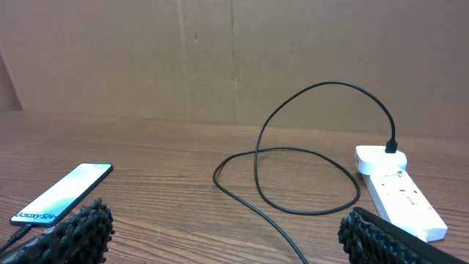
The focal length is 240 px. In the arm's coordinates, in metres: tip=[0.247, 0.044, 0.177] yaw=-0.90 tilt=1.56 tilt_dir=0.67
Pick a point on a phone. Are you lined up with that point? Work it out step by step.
Phone: pixel (45, 212)
Going straight down, the gripper lands: below the image
Gap right in the image ≈ -0.300 m
Gap up in the image ≈ 0.202 m
Image right, in the arm's axes = (cos(yaw), sin(yaw)) = (cos(-0.90), sin(-0.90)) = (0.622, -0.783)
Image up, in the arm's axes = (-sin(yaw), cos(yaw)) = (0.783, 0.622)
Move = gap right × image right + gap up × image up = -0.300 × (0.622, -0.783) + 0.202 × (0.783, 0.622) = (-0.028, 0.361) m
New position = tip + move = (0.247, 0.044) + (-0.028, 0.361) = (0.219, 0.405) m
Distance to move = √((-0.028)² + 0.361²) = 0.362 m
Lined up (within 0.02 m)? 0.362 ≥ 0.02, so no
